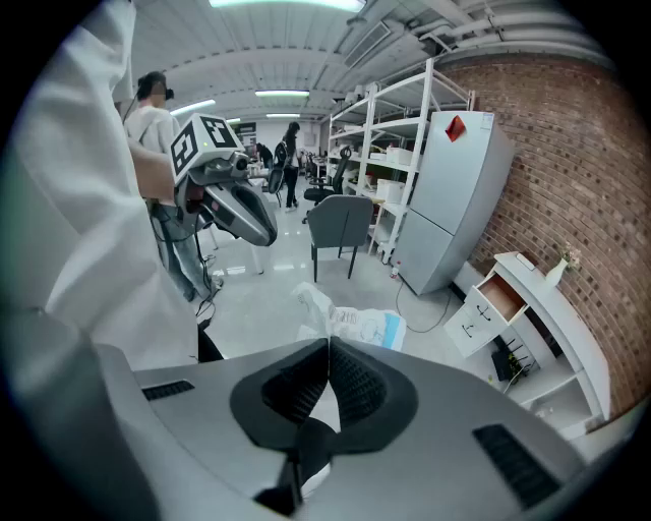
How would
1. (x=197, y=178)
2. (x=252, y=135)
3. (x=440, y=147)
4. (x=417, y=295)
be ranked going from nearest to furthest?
(x=197, y=178) < (x=440, y=147) < (x=417, y=295) < (x=252, y=135)

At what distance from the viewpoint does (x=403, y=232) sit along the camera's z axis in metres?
1.750

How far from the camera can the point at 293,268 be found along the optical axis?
1.909 meters

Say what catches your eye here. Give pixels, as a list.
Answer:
- drawer (504, 295)

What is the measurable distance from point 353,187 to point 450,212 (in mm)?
1969

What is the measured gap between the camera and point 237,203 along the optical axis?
18.8 centimetres

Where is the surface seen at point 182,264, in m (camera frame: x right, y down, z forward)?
(-1.290, 0.037, 1.082)

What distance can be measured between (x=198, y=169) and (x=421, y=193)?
1.782 m

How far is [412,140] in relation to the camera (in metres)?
2.045

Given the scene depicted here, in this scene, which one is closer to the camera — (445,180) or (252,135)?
(445,180)

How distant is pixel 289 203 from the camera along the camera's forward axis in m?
3.508

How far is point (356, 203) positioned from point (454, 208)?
88.4 centimetres

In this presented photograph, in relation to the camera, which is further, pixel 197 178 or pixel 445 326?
pixel 445 326

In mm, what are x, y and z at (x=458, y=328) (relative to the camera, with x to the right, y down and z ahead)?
(1259, 658, 1157)

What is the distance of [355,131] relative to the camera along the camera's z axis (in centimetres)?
230.5

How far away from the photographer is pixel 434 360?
3.573 ft

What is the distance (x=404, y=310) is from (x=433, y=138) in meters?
1.764

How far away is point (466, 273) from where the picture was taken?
5.182 ft
